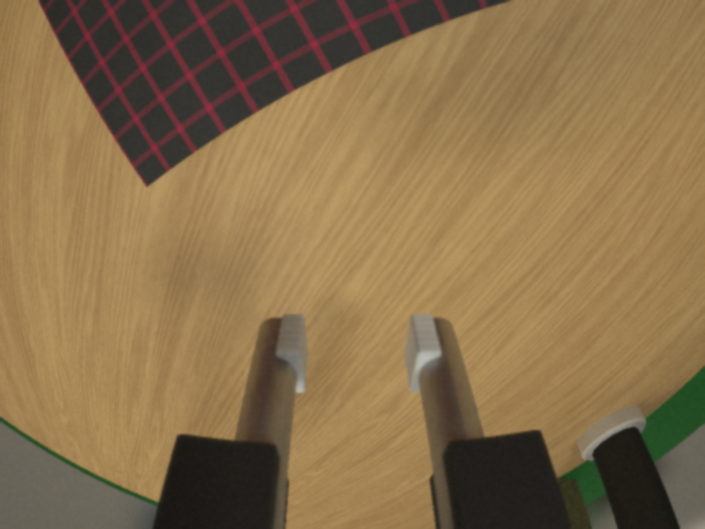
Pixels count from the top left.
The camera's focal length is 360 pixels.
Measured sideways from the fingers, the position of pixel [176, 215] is 3.9 in to the left.
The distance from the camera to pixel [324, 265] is 7.9 in.
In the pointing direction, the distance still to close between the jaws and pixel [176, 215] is 3.4 in.
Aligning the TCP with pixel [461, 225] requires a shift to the right.
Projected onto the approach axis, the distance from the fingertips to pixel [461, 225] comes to 3.3 in.
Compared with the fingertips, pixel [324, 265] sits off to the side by 0.6 in to the left.
